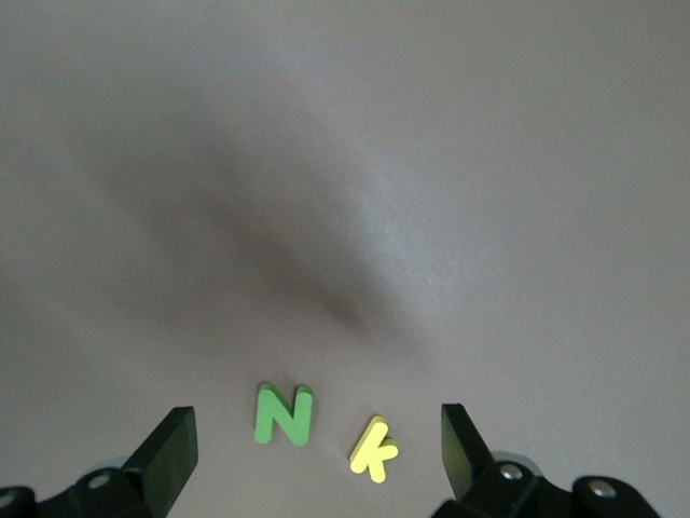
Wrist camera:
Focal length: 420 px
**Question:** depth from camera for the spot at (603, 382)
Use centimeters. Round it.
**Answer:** 25 cm

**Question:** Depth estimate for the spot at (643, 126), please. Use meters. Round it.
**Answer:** 0.23 m

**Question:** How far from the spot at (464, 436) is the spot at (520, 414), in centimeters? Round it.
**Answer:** 14 cm

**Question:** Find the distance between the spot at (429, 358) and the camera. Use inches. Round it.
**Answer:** 9 in

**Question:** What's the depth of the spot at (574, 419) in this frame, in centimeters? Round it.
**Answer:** 25 cm

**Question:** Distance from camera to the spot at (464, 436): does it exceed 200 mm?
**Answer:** No

